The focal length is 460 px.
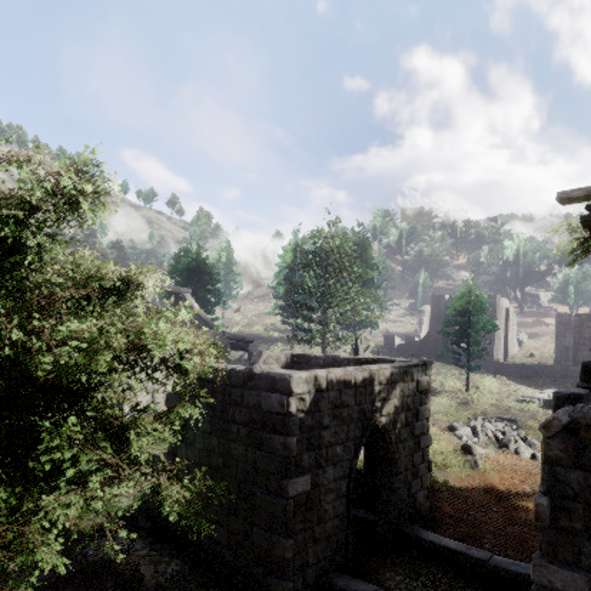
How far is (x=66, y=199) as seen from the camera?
6966mm

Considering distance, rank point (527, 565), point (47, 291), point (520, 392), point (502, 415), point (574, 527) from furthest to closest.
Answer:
point (520, 392) > point (502, 415) > point (527, 565) > point (47, 291) > point (574, 527)

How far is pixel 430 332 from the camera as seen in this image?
42.4 m

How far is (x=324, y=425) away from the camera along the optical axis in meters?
9.77

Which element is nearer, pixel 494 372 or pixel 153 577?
pixel 153 577

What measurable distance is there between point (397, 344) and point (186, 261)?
2134 cm

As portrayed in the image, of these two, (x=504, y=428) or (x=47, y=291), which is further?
(x=504, y=428)

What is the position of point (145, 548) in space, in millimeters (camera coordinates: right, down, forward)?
(-3787, 6430, 11249)

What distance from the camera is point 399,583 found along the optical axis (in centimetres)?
1021

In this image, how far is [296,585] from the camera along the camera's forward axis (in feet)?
29.5

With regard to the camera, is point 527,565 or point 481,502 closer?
point 527,565

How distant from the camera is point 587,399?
21.3 ft

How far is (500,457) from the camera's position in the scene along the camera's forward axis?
18.2 meters

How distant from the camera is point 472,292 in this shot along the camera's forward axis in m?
30.1

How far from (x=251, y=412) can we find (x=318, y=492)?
2276 mm

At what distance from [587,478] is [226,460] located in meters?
7.40

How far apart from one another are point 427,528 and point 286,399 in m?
6.89

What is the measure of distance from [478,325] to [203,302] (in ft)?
69.9

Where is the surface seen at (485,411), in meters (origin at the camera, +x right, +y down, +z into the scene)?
(11.29, 6.93, 25.89)

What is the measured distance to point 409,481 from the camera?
1228 centimetres

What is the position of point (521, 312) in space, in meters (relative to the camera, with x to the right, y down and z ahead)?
(37.65, 3.07, 73.86)

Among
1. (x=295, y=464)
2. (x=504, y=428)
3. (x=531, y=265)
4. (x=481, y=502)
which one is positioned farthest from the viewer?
(x=531, y=265)

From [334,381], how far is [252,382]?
1.80m
